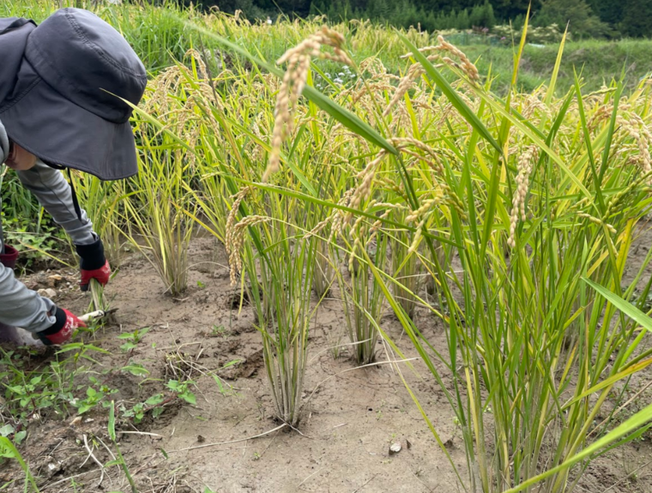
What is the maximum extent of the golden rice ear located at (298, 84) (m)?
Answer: 0.19 m
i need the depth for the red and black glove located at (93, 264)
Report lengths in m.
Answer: 1.84 m
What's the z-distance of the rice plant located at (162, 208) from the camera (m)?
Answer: 1.88 m
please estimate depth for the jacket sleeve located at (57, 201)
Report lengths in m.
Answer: 1.86 m
